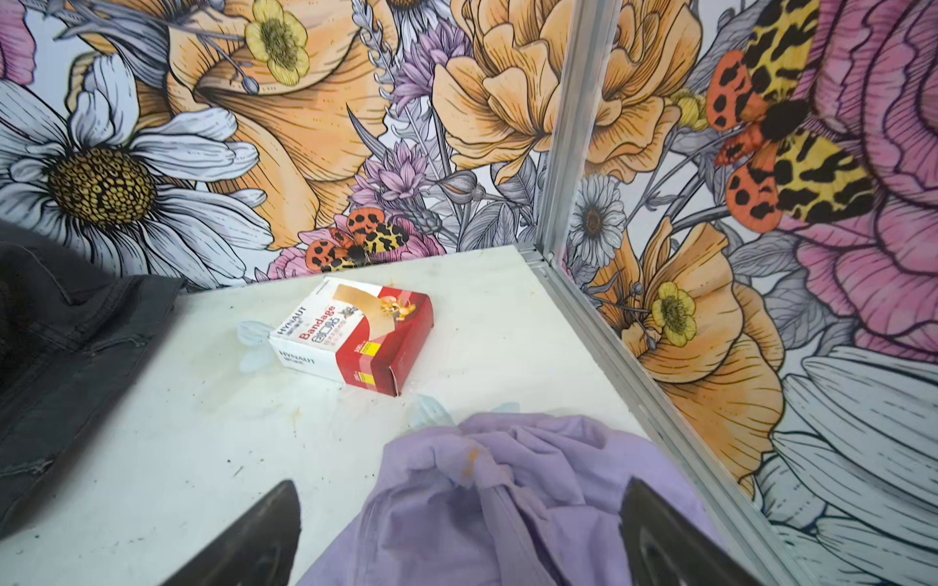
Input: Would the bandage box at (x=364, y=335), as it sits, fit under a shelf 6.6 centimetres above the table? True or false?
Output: True.
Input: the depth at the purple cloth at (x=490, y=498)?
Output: 17 centimetres.
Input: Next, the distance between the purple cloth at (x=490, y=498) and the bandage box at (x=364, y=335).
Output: 20 centimetres.
